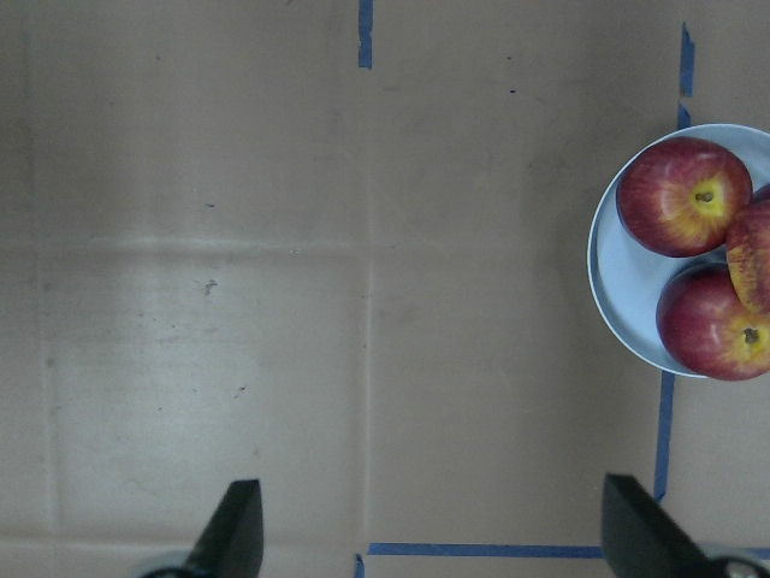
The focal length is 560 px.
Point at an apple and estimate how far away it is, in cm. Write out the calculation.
Location: (686, 186)
Edge pixels: (632, 162), (728, 225)
Span in the image = √((728 − 632)² + (225 − 162)²) = 115 px
Physical span ≈ 7.0 cm
Depth = focal length × physical span ÷ span in the image = 560 × 7.0 ÷ 115 = 34.1 cm
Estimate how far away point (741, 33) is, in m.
0.401
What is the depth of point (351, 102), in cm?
40.7
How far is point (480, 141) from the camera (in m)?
0.410
